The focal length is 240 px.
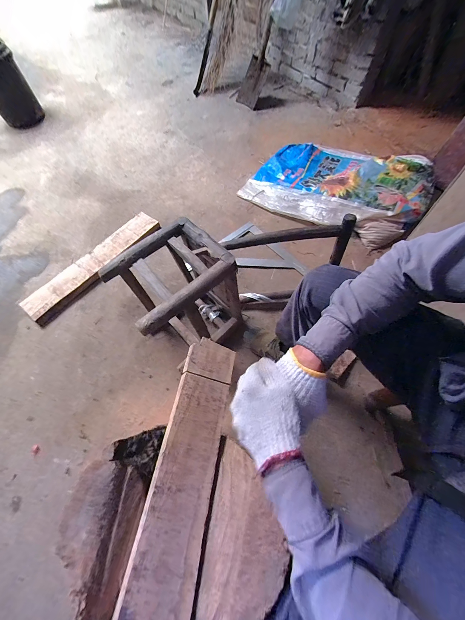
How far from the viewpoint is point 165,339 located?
955mm

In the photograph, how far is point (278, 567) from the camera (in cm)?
37.0

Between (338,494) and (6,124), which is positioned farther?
(6,124)

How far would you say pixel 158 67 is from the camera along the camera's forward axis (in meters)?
1.979

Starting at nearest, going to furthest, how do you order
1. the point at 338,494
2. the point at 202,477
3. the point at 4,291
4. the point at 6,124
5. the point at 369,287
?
the point at 369,287 < the point at 202,477 < the point at 338,494 < the point at 4,291 < the point at 6,124

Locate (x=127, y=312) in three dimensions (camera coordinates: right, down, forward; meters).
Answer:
(-0.434, 0.011, 1.005)

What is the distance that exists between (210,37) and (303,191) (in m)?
1.227

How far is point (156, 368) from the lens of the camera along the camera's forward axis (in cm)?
90.6

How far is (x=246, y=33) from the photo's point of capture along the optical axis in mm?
1796

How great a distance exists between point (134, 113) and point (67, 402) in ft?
6.476

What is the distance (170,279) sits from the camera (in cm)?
107.5

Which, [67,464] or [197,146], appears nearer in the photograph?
[67,464]

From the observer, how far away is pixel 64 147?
1.606m

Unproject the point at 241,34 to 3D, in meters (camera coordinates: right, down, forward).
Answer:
(0.065, -2.041, 1.810)

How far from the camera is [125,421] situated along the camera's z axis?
0.812 m

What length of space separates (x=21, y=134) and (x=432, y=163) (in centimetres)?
257.5

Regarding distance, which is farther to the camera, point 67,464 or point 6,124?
point 6,124

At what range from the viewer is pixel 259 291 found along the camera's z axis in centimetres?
105.7

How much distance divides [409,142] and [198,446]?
1.801 metres

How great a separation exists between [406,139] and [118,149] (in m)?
1.718

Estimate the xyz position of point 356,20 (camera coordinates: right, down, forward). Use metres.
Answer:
(0.644, -1.510, 1.272)

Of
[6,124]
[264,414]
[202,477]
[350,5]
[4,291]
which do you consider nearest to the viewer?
[264,414]

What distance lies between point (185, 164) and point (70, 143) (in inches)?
34.36
